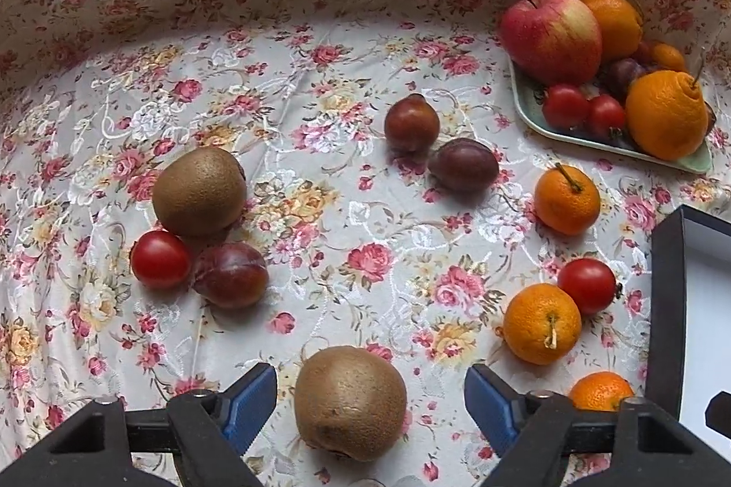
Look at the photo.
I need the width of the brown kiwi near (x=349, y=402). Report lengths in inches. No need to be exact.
2 inches.

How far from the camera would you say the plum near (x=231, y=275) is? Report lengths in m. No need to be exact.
0.21 metres.

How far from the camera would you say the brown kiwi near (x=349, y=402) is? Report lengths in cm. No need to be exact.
18 centimetres.

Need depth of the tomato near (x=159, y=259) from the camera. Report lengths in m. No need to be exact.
0.22 metres.

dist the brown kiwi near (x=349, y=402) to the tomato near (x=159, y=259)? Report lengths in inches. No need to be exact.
5 inches.

